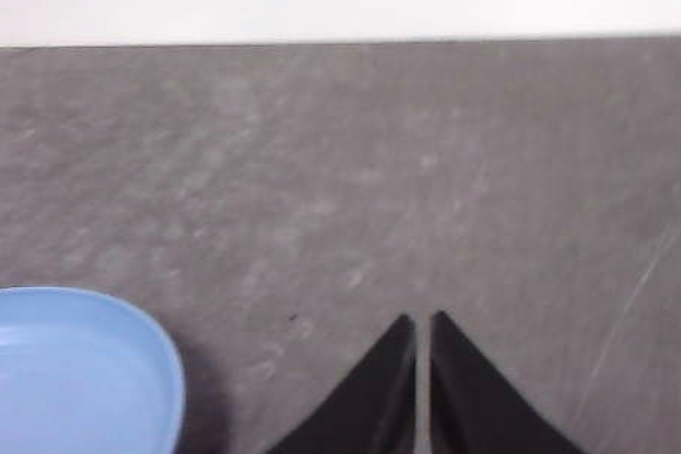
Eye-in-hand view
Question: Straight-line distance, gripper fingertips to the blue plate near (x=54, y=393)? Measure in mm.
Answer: That's about 246 millimetres.

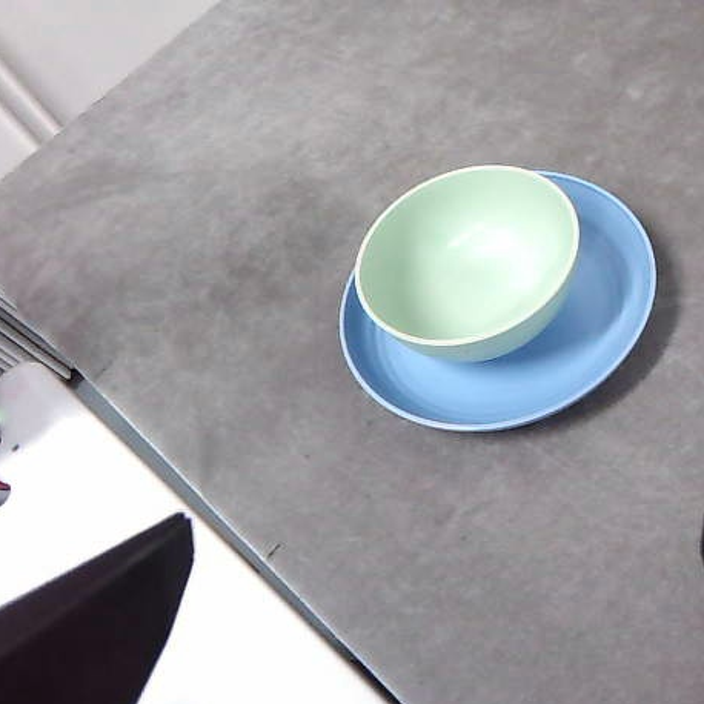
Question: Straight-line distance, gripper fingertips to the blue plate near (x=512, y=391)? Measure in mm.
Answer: That's about 286 millimetres.

